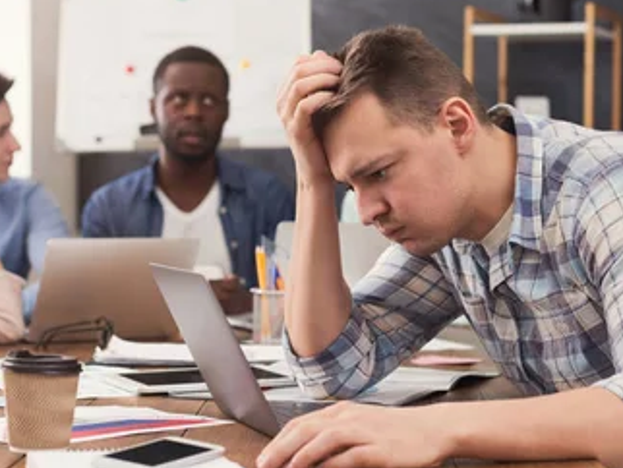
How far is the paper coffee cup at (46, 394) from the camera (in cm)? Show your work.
Edge pixels: (25, 349), (25, 451)
True span ≈ 10.4 cm
Span in the image = 451 − 349 = 102 px
Focal length ≈ 1420 px
Depth = focal length × true span / span in the image = 1420 × 10.4 / 102 = 144.8 cm
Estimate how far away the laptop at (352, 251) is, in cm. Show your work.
Edge pixels: (275, 235), (387, 246)
True span ≈ 22.8 cm
Span in the image = √((387 − 275)² + (246 − 235)²) = 113 px
Depth = focal length × true span / span in the image = 1420 × 22.8 / 113 = 286.5 cm
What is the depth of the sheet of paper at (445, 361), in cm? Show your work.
Edge pixels: (410, 360), (481, 361)
True span ≈ 11.3 cm
Span in the image = √((481 − 410)² + (361 − 360)²) = 71 px
Depth = focal length × true span / span in the image = 1420 × 11.3 / 71 = 226.0 cm
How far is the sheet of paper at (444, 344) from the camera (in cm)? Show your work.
Edge pixels: (422, 346), (473, 346)
True span ≈ 9.1 cm
Span in the image = 473 − 422 = 51 px
Depth = focal length × true span / span in the image = 1420 × 9.1 / 51 = 253.4 cm
